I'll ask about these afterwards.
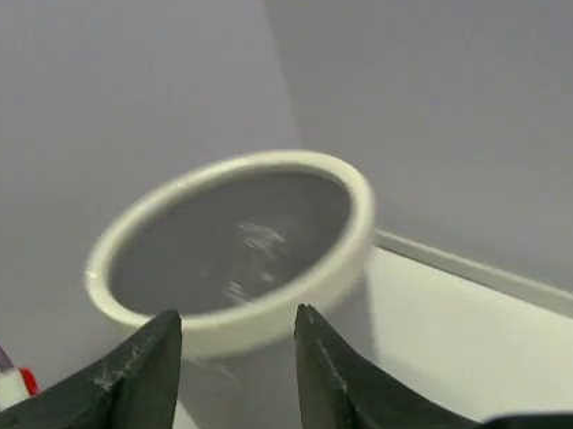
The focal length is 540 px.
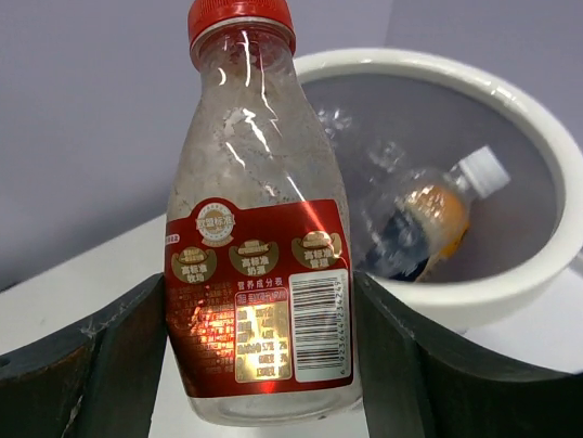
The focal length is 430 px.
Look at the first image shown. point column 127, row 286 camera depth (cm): 47.5
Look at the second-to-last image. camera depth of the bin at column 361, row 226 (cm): 39.8
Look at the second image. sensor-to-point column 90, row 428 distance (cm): 8.0
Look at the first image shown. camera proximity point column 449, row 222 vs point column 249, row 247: point column 249, row 247
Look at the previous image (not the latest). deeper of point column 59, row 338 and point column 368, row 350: point column 59, row 338
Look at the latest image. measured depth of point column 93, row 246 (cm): 59.6
